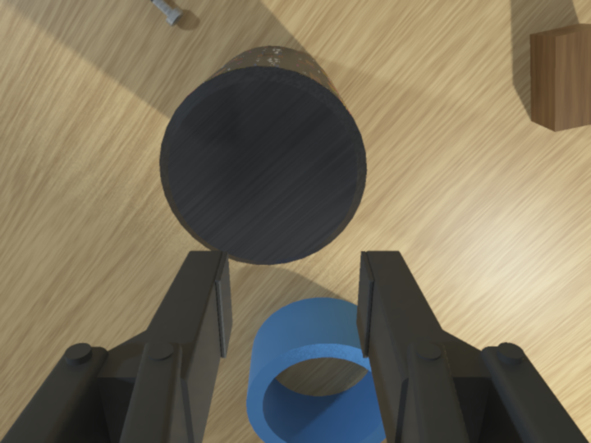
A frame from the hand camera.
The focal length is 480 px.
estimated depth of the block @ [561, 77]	23.4 cm
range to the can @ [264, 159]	16.4 cm
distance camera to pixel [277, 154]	16.3 cm
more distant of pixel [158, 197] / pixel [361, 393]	pixel [361, 393]
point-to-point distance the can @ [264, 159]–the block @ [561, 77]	16.6 cm
